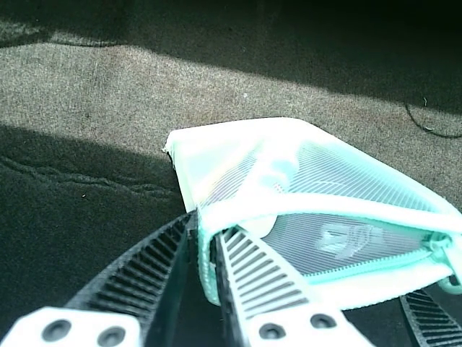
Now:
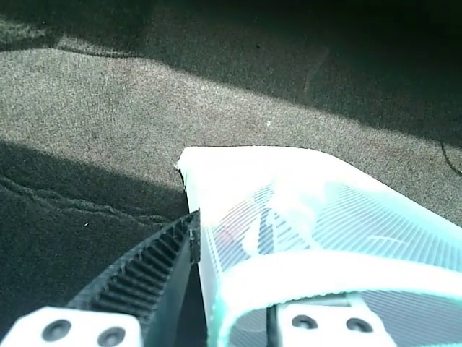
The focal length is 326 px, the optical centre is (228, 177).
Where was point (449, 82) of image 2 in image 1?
out of view
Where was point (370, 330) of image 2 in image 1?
on the gripper
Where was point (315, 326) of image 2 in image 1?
on the gripper
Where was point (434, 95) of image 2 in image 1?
out of view
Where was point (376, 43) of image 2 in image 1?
out of view
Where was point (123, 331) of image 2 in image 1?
on the gripper
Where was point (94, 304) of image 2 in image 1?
on the gripper
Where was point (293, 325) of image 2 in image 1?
on the gripper
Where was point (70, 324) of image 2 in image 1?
on the gripper
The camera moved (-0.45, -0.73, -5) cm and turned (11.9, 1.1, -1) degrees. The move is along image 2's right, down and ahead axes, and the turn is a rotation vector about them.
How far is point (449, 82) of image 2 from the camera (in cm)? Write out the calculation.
In image 1: out of view, so can't triangulate
Estimated depth ≈ 28.3 cm
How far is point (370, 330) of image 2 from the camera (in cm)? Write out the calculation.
In image 1: it moves with the camera, so can't triangulate
Estimated depth ≈ 7.7 cm
